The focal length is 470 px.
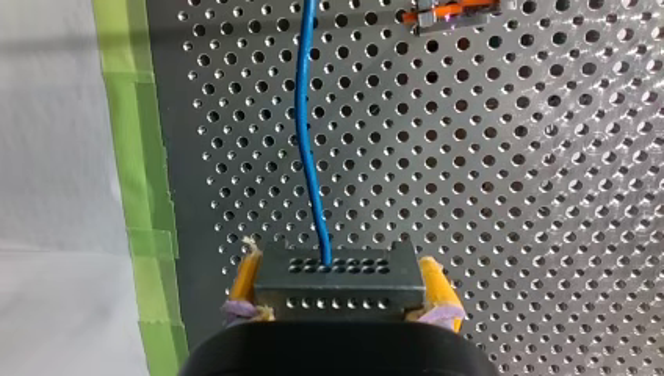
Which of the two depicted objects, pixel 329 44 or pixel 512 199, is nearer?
pixel 329 44

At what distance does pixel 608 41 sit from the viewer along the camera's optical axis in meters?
0.303

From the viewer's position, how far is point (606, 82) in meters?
0.313

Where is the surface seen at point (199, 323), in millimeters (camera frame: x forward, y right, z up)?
(425, -121, -110)

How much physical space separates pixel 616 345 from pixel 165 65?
411 mm

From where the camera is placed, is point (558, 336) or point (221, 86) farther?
point (558, 336)

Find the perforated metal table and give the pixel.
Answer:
(508, 195)

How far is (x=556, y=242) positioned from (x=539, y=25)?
6.13 inches

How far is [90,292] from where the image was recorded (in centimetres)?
43.2

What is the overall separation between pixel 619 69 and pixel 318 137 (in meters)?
0.206

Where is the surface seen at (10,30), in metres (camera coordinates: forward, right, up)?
(0.357, -0.246, 0.129)

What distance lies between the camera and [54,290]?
1.442ft

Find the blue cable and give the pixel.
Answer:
[307, 133]

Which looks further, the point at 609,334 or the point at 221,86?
the point at 609,334

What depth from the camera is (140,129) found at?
0.366m

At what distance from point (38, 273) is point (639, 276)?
50.9cm

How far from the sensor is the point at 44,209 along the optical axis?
1.347ft

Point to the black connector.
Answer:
(332, 278)

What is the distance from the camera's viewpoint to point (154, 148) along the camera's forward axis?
14.57 inches

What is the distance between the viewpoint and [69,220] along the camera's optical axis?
1.343 ft
